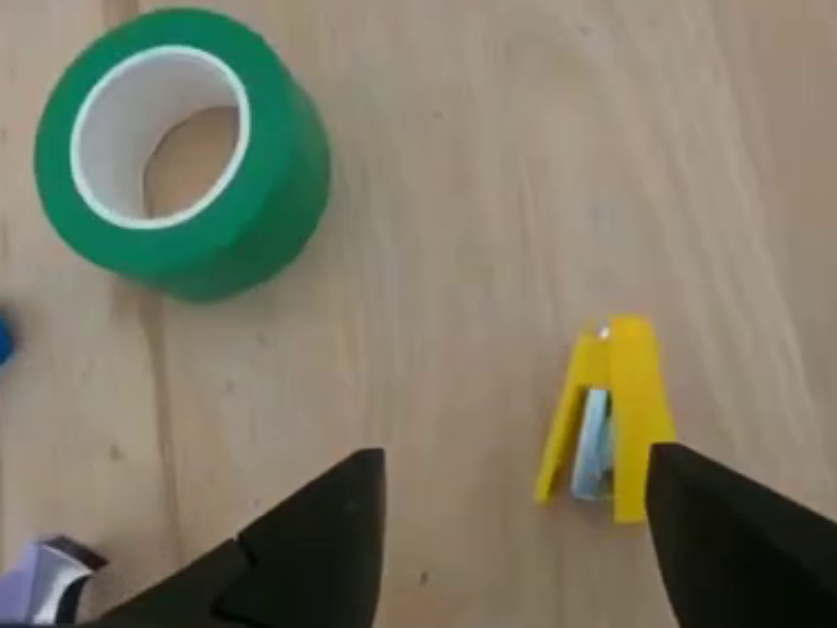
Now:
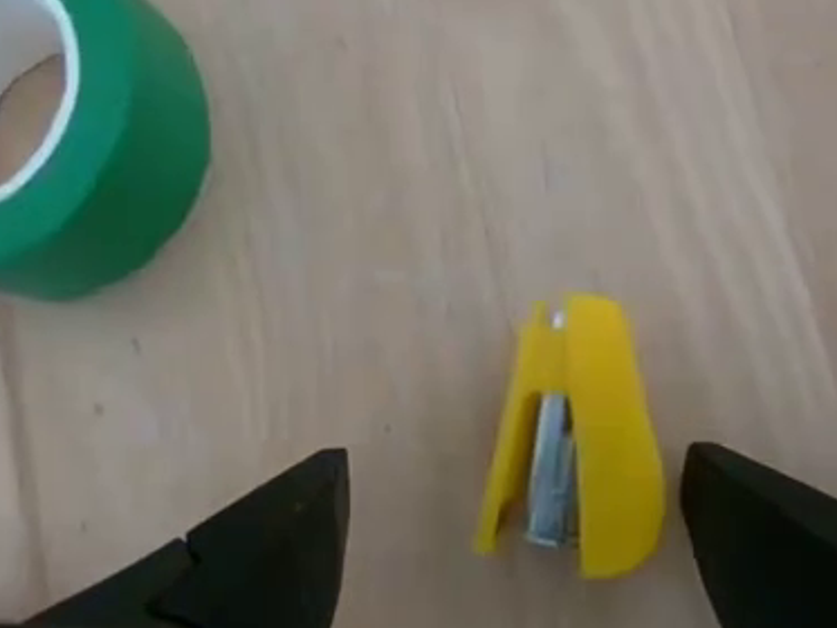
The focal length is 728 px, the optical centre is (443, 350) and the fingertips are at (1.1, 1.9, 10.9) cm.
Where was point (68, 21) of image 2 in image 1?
[243, 93]
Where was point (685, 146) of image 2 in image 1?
[702, 209]
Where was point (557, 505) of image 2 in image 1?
[597, 471]
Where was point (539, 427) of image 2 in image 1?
[586, 413]
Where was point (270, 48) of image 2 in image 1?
[379, 114]
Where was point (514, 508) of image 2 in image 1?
[565, 472]
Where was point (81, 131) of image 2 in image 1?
[247, 175]
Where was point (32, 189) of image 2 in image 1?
[204, 217]
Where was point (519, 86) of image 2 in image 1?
[576, 157]
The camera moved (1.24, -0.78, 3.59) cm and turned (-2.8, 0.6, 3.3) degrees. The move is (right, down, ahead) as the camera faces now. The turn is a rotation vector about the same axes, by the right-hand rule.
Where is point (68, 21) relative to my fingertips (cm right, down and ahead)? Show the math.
Match in image 1: (243, 93)
Lens distortion: small
Without the rotation = (243, 93) rotated by (2.8, -0.6, -3.3) degrees = (215, 64)
Shift in x = 215 - 68 = 147 px
Pixels from centre = 215 - 443 = -228 px
Depth = (focal length * move right - pixels from centre * move ahead) / shift = (728 * 1.24 - (-228) * 3.59) / 147 = (902.72 - (-818.52)) / 147 = 1721.24 / 147 = 11.7 cm
Right of the camera = (x - centre x) * depth / focal length = (68 - 443) * 11.7 / 728 = -6.0 cm
Down from the camera = (y - centre y) * depth / focal length = (21 - 350) * 11.7 / 728 = -5.3 cm
Offset = (right, down, depth) - fingertips = (-6.0, -5.3, 11.7) - (1.1, 1.9, 10.9) = (-7.1, -7.2, 0.8) cm
Is that point where the fingertips would close? no
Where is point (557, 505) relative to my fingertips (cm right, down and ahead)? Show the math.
Match in image 1: (597, 471)
Lens distortion: small
Without the rotation = (597, 471) rotated by (2.8, -0.6, -3.3) degrees = (594, 426)
Shift in y = 426 - 505 = -79 px
Pixels from centre = 426 - 350 = 76 px
Depth = (focal length * move down - pixels from centre * move ahead) / shift = (728 * (-0.78) - 76 * 3.59) / (-79) = (-567.84 - 272.84) / (-79) = -840.68 / (-79) = 10.6 cm
Right of the camera = (x - centre x) * depth / focal length = (557 - 443) * 10.6 / 728 = 1.7 cm
Down from the camera = (y - centre y) * depth / focal length = (505 - 350) * 10.6 / 728 = 2.3 cm
Offset = (right, down, depth) - fingertips = (1.7, 2.3, 10.6) - (1.1, 1.9, 10.9) = (0.6, 0.4, -0.3) cm
Is that point where the fingertips would close? yes
